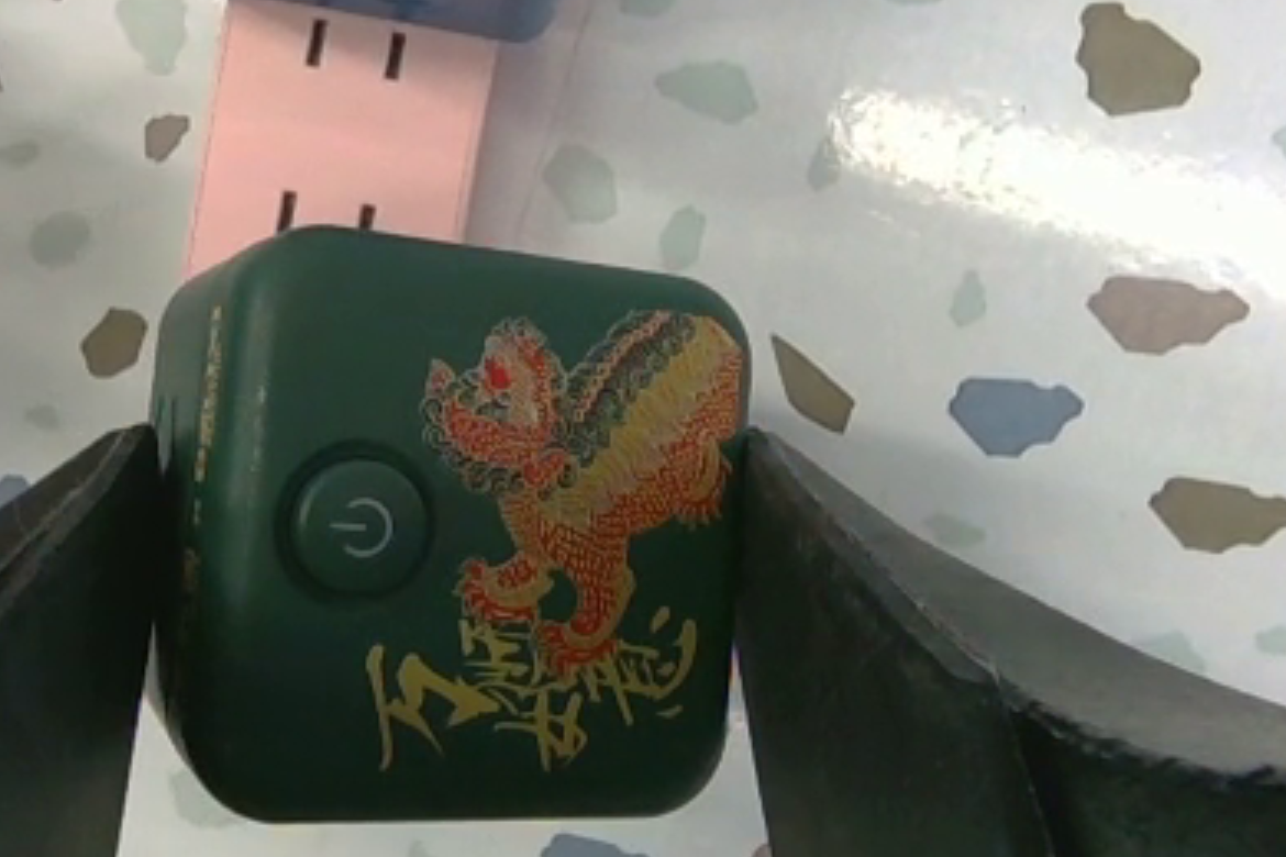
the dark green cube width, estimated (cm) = 5.5
